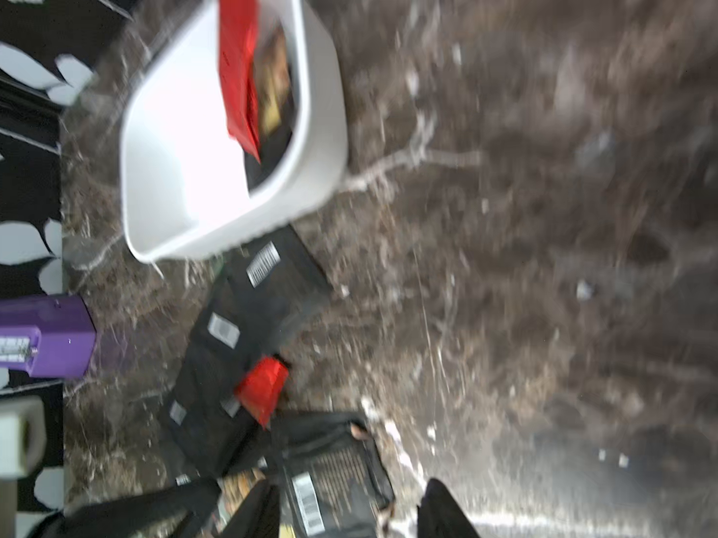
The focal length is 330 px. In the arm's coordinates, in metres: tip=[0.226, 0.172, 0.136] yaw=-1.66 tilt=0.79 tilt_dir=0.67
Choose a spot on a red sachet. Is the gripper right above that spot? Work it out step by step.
Red sachet: pixel (258, 389)
Where the gripper would land: (468, 406)
Offset right in the picture ≈ -0.173 m
Offset up in the picture ≈ -0.005 m (measured parallel to the ground, though from here the point appears above the landing spot)
Picture right, in the arm's axes = (cos(yaw), sin(yaw)) = (cos(-1.66), sin(-1.66)) = (-0.089, -0.996)
Picture up, in the arm's axes = (-sin(yaw), cos(yaw)) = (0.996, -0.089)
Move = offset right * picture right + offset up * picture up = -0.173 * (-0.089, -0.996) + (-0.005) * (0.996, -0.089) = (0.010, 0.173) m
New position = tip + move = (0.226, 0.172) + (0.010, 0.173) = (0.236, 0.345) m
Distance to move = sqrt(0.010^2 + 0.173^2) = 0.173 m
Lined up (within 0.02 m)? 0.173 >= 0.02, so no
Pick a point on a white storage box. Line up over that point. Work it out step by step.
White storage box: pixel (192, 211)
Where the gripper would land: (468, 406)
Offset right in the picture ≈ -0.291 m
Offset up in the picture ≈ 0.165 m
Picture right, in the arm's axes = (cos(yaw), sin(yaw)) = (cos(-1.66), sin(-1.66)) = (-0.089, -0.996)
Picture up, in the arm's axes = (-sin(yaw), cos(yaw)) = (0.996, -0.089)
Move = offset right * picture right + offset up * picture up = -0.291 * (-0.089, -0.996) + 0.165 * (0.996, -0.089) = (0.190, 0.275) m
New position = tip + move = (0.226, 0.172) + (0.190, 0.275) = (0.416, 0.447) m
Distance to move = sqrt(0.190^2 + 0.275^2) = 0.334 m
Lined up already (within 0.02 m)? 0.334 >= 0.02, so no
